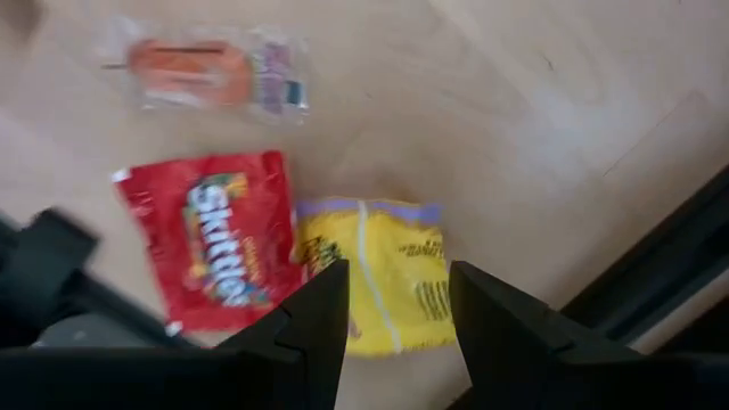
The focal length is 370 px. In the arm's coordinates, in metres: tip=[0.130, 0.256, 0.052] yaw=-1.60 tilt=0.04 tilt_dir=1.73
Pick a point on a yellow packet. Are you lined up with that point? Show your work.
Yellow packet: pixel (387, 284)
Going straight down, the gripper lands at: (396, 220)
Offset right in the picture ≈ -0.003 m
Offset up in the picture ≈ -0.026 m
Picture right, in the arm's axes = (cos(yaw), sin(yaw)) = (cos(-1.60), sin(-1.60)) = (-0.029, -1.000)
Picture up, in the arm's axes = (-sin(yaw), cos(yaw)) = (1.000, -0.029)
Move = offset right · picture right + offset up · picture up = -0.003 · (-0.029, -1.000) + (-0.026) · (1.000, -0.029) = (-0.026, 0.004) m
Target = tip + move = (0.130, 0.256) + (-0.026, 0.004) = (0.104, 0.260) m
Length of the move = √((-0.026)² + 0.004²) = 0.026 m
Lined up (within 0.02 m)? 0.026 ≥ 0.02, so no
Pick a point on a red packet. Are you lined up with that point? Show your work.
Red packet: pixel (216, 238)
Going straight down, the gripper lands at: (396, 220)
Offset right in the picture ≈ -0.075 m
Offset up in the picture ≈ -0.010 m
Picture right, in the arm's axes = (cos(yaw), sin(yaw)) = (cos(-1.60), sin(-1.60)) = (-0.029, -1.000)
Picture up, in the arm's axes = (-sin(yaw), cos(yaw)) = (1.000, -0.029)
Move = offset right · picture right + offset up · picture up = -0.075 · (-0.029, -1.000) + (-0.010) · (1.000, -0.029) = (-0.008, 0.075) m
Target = tip + move = (0.130, 0.256) + (-0.008, 0.075) = (0.122, 0.331) m
Length of the move = √((-0.008)² + 0.075²) = 0.075 m
Lined up (within 0.02 m)? 0.075 ≥ 0.02, so no
